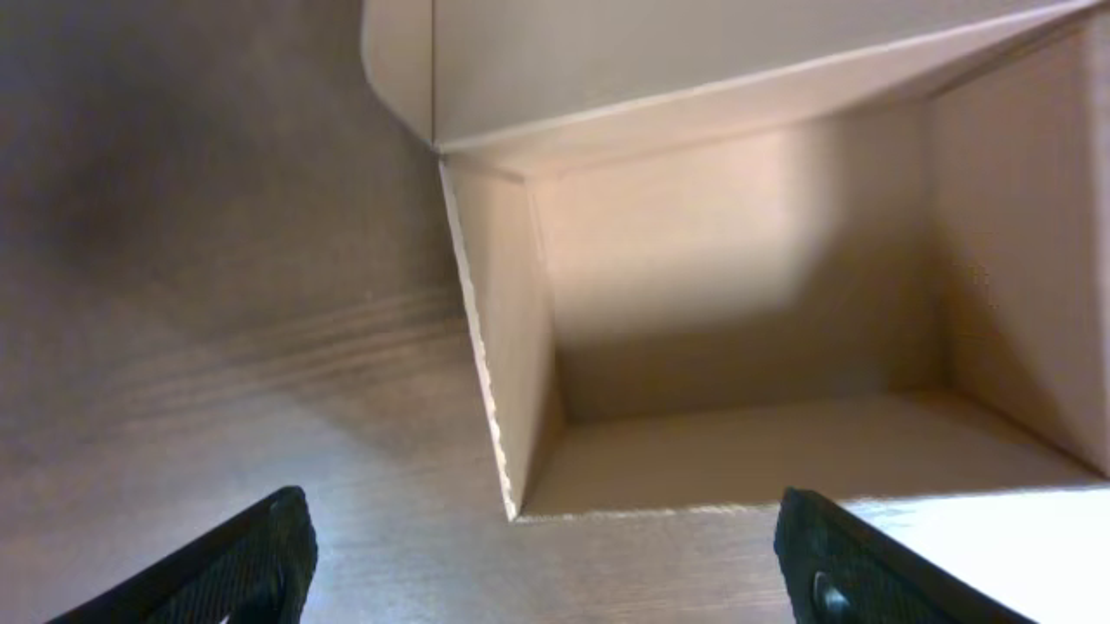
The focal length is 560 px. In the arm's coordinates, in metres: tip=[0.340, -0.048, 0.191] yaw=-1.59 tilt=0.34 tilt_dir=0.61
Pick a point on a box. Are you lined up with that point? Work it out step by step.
Box: pixel (781, 224)
Going straight down, the gripper lands at: (633, 319)
Error right in the image ≈ 0.069 m
Error up in the image ≈ 0.049 m
Image right, in the arm's axes = (cos(yaw), sin(yaw)) = (cos(-1.59), sin(-1.59)) = (-0.019, -1.000)
Image up, in the arm's axes = (-sin(yaw), cos(yaw)) = (1.000, -0.019)
Move = error right × image right + error up × image up = 0.069 × (-0.019, -1.000) + 0.049 × (1.000, -0.019) = (0.048, -0.070) m
New position = tip + move = (0.340, -0.048) + (0.048, -0.070) = (0.388, -0.118) m
Distance to move = √(0.048² + (-0.070)²) = 0.085 m
Lined up (within 0.02 m)? 0.085 ≥ 0.02, so no
